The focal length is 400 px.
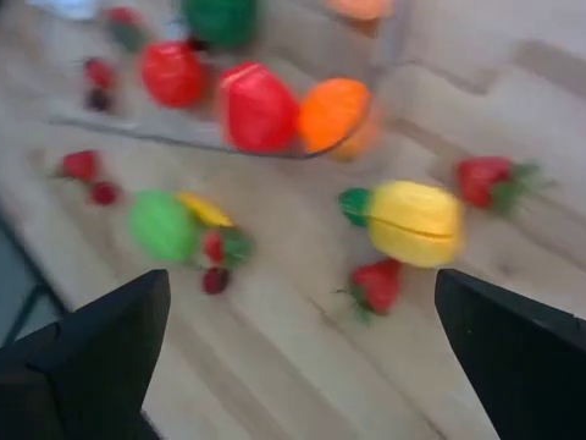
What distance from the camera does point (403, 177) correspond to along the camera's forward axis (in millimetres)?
268

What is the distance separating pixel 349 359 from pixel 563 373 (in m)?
0.215

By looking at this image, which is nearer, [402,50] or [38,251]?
[402,50]

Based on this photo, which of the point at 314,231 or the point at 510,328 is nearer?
the point at 510,328

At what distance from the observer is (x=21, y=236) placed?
1.449 ft

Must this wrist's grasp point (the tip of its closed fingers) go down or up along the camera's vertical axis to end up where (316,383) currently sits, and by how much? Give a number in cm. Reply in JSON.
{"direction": "down", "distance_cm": 9.8}

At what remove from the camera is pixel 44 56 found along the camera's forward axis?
0.448m

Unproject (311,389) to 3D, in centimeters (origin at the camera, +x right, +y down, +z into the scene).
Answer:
(1.3, 12.1, 28.5)

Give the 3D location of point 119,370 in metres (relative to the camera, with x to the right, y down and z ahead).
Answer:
(-0.034, 0.029, 0.075)

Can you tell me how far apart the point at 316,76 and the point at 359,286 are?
0.522ft

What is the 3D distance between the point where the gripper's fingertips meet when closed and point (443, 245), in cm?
13.7

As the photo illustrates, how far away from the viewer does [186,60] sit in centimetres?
30.9

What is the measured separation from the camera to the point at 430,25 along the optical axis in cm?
26.7

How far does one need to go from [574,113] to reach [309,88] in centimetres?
16.8

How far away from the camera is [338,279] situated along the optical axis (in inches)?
11.10

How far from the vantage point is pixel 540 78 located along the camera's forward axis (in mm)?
239

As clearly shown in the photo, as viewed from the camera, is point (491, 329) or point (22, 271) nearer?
point (491, 329)

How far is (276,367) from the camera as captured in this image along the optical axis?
297 mm

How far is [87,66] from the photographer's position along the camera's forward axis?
38.9 centimetres

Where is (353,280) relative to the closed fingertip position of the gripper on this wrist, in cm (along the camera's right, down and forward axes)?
(3.2, 2.0, 14.5)

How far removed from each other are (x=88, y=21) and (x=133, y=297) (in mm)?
447

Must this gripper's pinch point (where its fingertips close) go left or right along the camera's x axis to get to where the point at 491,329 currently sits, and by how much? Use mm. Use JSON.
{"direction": "right", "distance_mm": 38}

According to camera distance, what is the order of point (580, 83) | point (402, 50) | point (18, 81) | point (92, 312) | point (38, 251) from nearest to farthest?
point (92, 312)
point (580, 83)
point (402, 50)
point (38, 251)
point (18, 81)

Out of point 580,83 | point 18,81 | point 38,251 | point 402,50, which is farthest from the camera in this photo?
point 18,81

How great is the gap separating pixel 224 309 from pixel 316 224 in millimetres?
104

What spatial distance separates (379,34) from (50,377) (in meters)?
0.289

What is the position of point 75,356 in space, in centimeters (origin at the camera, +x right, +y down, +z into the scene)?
(-3.4, 2.1, 6.1)
